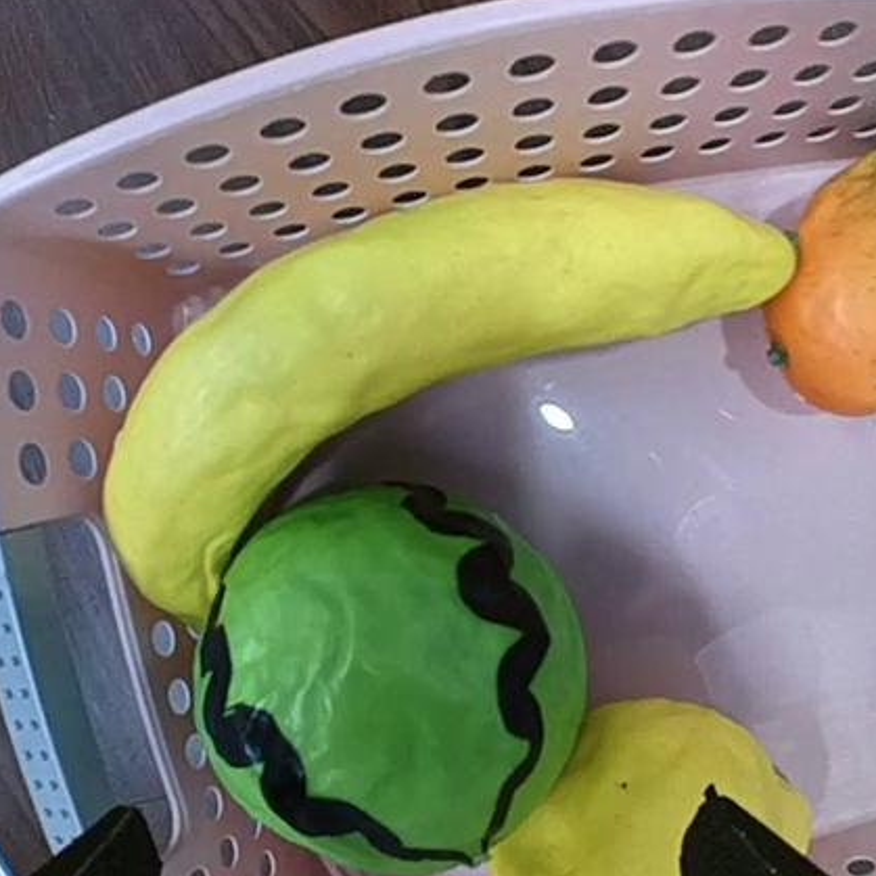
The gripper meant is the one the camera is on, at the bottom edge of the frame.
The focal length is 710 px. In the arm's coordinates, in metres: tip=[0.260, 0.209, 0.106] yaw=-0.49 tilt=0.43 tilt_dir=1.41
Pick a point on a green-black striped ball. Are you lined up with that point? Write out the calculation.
Green-black striped ball: pixel (387, 707)
Going straight down, the gripper lands at: (432, 804)
Offset right in the image: about -0.007 m
Offset up in the image: about 0.018 m
Image right, in the arm's axes = (cos(yaw), sin(yaw)) = (cos(-0.49), sin(-0.49)) = (0.882, -0.471)
Image up, in the arm's axes = (-sin(yaw), cos(yaw)) = (0.471, 0.882)
Move = offset right * image right + offset up * image up = -0.007 * (0.882, -0.471) + 0.018 * (0.471, 0.882) = (0.002, 0.019) m
New position = tip + move = (0.260, 0.209) + (0.002, 0.019) = (0.262, 0.228) m
Distance to move = sqrt(0.002^2 + 0.019^2) = 0.019 m
Lined up (within 0.02 m)? 0.019 < 0.02, so yes
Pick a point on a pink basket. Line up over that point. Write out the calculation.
Pink basket: pixel (1, 352)
Going straight down, the gripper lands at: (432, 804)
Offset right in the image: about -0.082 m
Offset up in the image: about 0.079 m
Image right, in the arm's axes = (cos(yaw), sin(yaw)) = (cos(-0.49), sin(-0.49)) = (0.882, -0.471)
Image up, in the arm's axes = (-sin(yaw), cos(yaw)) = (0.471, 0.882)
Move = offset right * image right + offset up * image up = -0.082 * (0.882, -0.471) + 0.079 * (0.471, 0.882) = (-0.035, 0.108) m
New position = tip + move = (0.260, 0.209) + (-0.035, 0.108) = (0.225, 0.317) m
Distance to move = sqrt((-0.035)^2 + 0.108^2) = 0.114 m
Lined up to begin with (within 0.02 m)? 0.114 >= 0.02, so no
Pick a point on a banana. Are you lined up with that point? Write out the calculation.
Banana: pixel (398, 341)
Going straight down, the gripper lands at: (432, 804)
Offset right in the image: about -0.005 m
Offset up in the image: about 0.075 m
Image right, in the arm's axes = (cos(yaw), sin(yaw)) = (cos(-0.49), sin(-0.49)) = (0.882, -0.471)
Image up, in the arm's axes = (-sin(yaw), cos(yaw)) = (0.471, 0.882)
Move = offset right * image right + offset up * image up = -0.005 * (0.882, -0.471) + 0.075 * (0.471, 0.882) = (0.031, 0.069) m
New position = tip + move = (0.260, 0.209) + (0.031, 0.069) = (0.291, 0.278) m
Distance to move = sqrt(0.031^2 + 0.069^2) = 0.076 m
Lined up (within 0.02 m)? 0.076 >= 0.02, so no
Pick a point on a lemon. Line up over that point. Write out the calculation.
Lemon: pixel (628, 864)
Going straight down, the gripper lands at: (432, 804)
Offset right in the image: about 0.036 m
Offset up in the image: about -0.021 m
Image right, in the arm's axes = (cos(yaw), sin(yaw)) = (cos(-0.49), sin(-0.49)) = (0.882, -0.471)
Image up, in the arm's axes = (-sin(yaw), cos(yaw)) = (0.471, 0.882)
Move = offset right * image right + offset up * image up = 0.036 * (0.882, -0.471) + (-0.021) * (0.471, 0.882) = (0.022, -0.035) m
New position = tip + move = (0.260, 0.209) + (0.022, -0.035) = (0.282, 0.174) m
Distance to move = sqrt(0.022^2 + (-0.035)^2) = 0.041 m
Lined up to begin with (within 0.02 m)? 0.041 >= 0.02, so no
